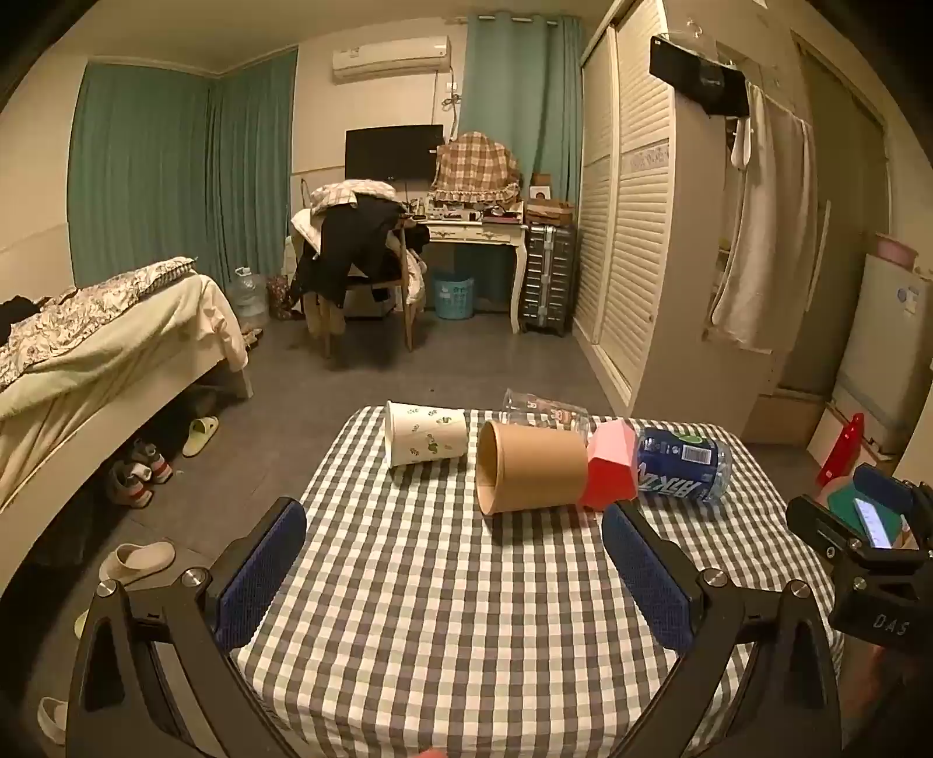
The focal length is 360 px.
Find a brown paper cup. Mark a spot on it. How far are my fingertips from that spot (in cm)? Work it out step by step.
Where the fingertips would meet: pixel (453, 492), depth ≈ 13.1 cm
Brown paper cup: pixel (526, 467), depth ≈ 29.4 cm
Ahead = object depth - fingertip depth = 29.4 - 13.1 = 16.3 cm
Right of the fingertips ≈ 6.1 cm
Down from the fingertips ≈ 2.2 cm
Total distance = √(ahead² + right² + down²) = √(16.3² + 6.1² + 2.2²) = 17.5 cm
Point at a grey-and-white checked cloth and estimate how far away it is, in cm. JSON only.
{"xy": [419, 622], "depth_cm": 23.1}
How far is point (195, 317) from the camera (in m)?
1.046
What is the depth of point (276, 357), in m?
1.895
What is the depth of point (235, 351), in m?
1.283
